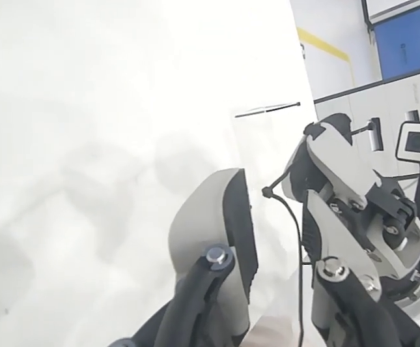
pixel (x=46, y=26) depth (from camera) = 0.207m.
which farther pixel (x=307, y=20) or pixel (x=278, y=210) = Pixel (x=307, y=20).
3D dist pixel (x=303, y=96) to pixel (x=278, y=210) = 0.229m.
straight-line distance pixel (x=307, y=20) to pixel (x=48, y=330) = 2.400m.
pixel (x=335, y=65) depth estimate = 2.475m.
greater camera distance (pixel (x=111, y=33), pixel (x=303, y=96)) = Pixel (x=303, y=96).
